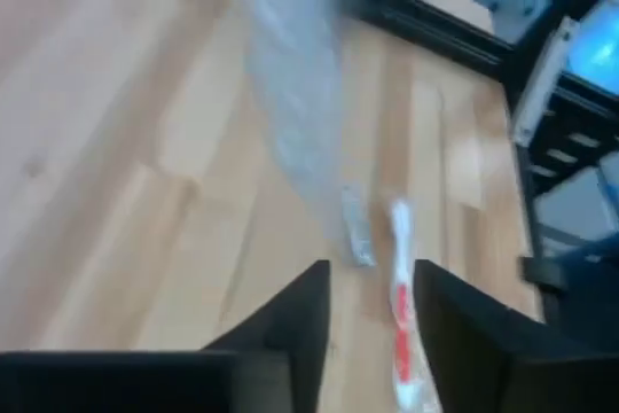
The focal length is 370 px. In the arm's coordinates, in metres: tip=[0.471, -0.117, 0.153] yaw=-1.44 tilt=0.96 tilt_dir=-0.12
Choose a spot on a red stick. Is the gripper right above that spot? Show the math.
Red stick: pixel (401, 321)
Spot straight below the gripper: (273, 368)
Gap right in the picture ≈ 0.096 m
Gap up in the picture ≈ 0.040 m
Picture right, in the arm's axes = (cos(yaw), sin(yaw)) = (cos(-1.44), sin(-1.44)) = (0.130, -0.991)
Picture up, in the arm's axes = (-sin(yaw), cos(yaw)) = (0.991, 0.130)
Move = gap right × picture right + gap up × picture up = 0.096 × (0.130, -0.991) + 0.040 × (0.991, 0.130) = (0.052, -0.090) m
Goal = tip + move = (0.471, -0.117) + (0.052, -0.090) = (0.523, -0.207) m
Distance to move = √(0.052² + (-0.090)²) = 0.104 m
Lined up (within 0.02 m)? 0.104 ≥ 0.02, so no
